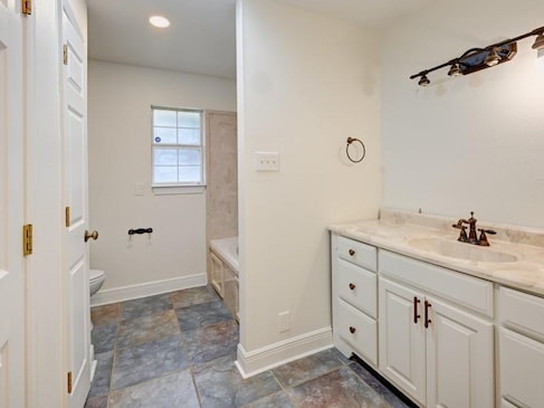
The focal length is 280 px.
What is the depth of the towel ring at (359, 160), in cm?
221.5
